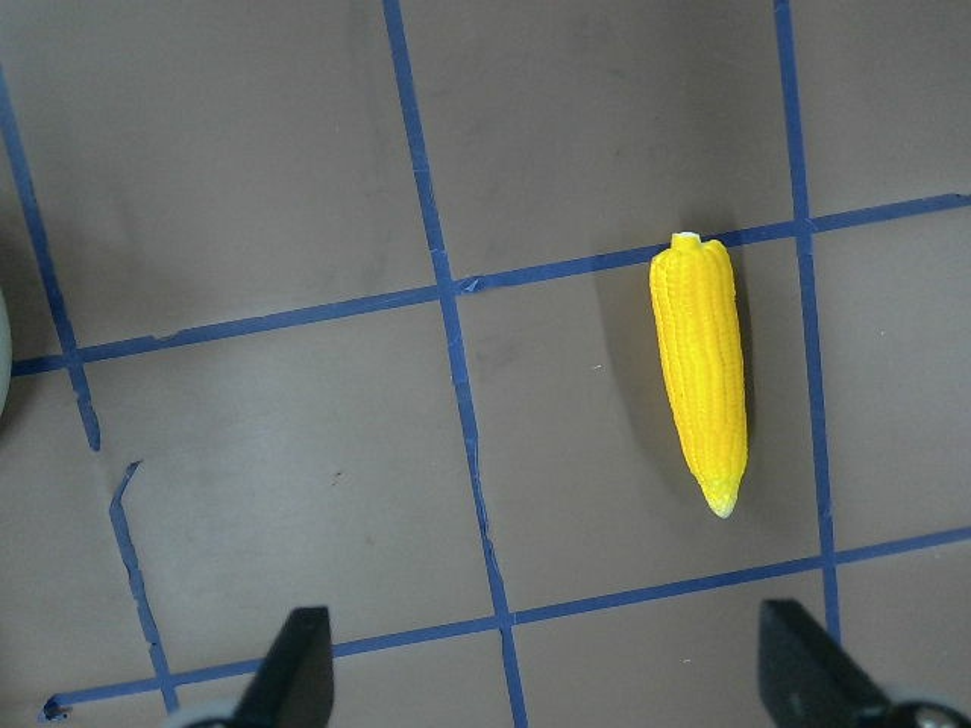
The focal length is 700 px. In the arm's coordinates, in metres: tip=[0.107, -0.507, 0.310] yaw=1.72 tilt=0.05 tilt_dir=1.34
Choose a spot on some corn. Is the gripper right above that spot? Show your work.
Corn: at (692, 287)
Spot straight below the gripper: (487, 393)
Offset right in the picture: about 0.123 m
Offset up in the picture: about 0.070 m
Picture right, in the arm's axes = (cos(yaw), sin(yaw)) = (cos(1.72), sin(1.72)) = (-0.149, 0.989)
Picture up, in the arm's axes = (-sin(yaw), cos(yaw)) = (-0.989, -0.149)
Move = offset right * picture right + offset up * picture up = 0.123 * (-0.149, 0.989) + 0.070 * (-0.989, -0.149) = (-0.088, 0.111) m
New position = tip + move = (0.107, -0.507) + (-0.088, 0.111) = (0.019, -0.396) m
Length of the move = sqrt((-0.088)^2 + 0.111^2) = 0.142 m
Lined up (within 0.02 m)? 0.142 >= 0.02, so no
